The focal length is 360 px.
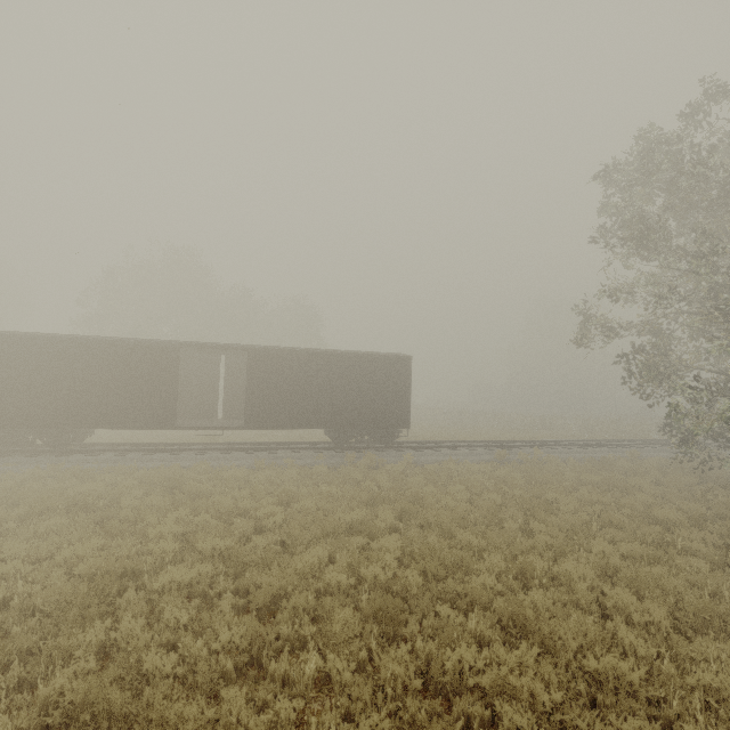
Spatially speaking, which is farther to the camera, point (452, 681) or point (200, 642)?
point (200, 642)

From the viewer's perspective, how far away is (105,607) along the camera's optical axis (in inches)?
214

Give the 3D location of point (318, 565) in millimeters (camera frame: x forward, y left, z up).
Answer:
(6992, 885, -3835)

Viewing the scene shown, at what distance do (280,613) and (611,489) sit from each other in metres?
13.7

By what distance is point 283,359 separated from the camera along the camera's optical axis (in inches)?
661

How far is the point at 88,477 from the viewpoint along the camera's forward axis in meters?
12.5

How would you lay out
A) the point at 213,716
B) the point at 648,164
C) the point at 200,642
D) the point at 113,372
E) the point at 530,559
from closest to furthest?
1. the point at 213,716
2. the point at 200,642
3. the point at 530,559
4. the point at 648,164
5. the point at 113,372

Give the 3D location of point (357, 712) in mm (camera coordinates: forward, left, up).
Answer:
(3814, 77, -3630)

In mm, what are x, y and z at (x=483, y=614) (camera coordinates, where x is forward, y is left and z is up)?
(5961, -1928, -4070)

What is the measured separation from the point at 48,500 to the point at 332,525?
7665mm

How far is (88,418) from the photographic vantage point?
1475 centimetres

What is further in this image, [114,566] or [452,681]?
[114,566]

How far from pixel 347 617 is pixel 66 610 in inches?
166

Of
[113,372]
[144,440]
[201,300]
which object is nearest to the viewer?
[113,372]

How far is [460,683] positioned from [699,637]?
12.4 feet

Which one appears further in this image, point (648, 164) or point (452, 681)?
point (648, 164)

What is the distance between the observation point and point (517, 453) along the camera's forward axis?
19.5m

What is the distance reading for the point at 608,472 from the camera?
1630 cm

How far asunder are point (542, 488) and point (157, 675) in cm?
1194

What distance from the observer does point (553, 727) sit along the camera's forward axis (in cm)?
407

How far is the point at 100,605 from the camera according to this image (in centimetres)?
535

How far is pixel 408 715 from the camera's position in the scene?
371 cm

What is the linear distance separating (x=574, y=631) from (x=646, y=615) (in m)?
1.29
